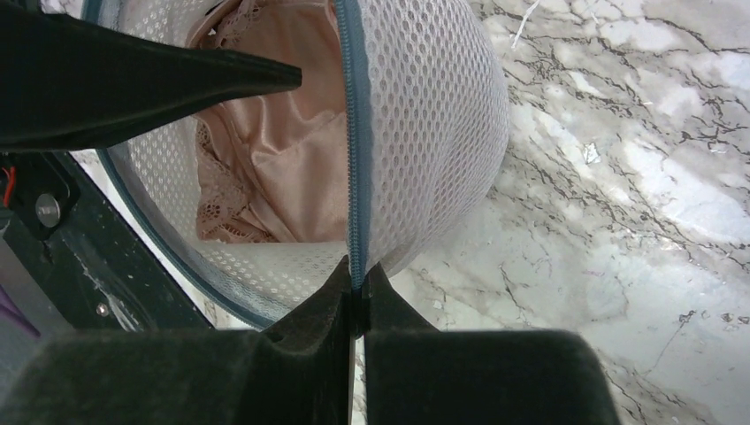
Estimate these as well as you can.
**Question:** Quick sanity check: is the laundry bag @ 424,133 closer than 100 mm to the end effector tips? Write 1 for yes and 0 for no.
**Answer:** 1

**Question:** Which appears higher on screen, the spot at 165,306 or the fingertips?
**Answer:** the fingertips

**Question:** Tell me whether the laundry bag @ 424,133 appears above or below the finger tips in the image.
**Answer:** above

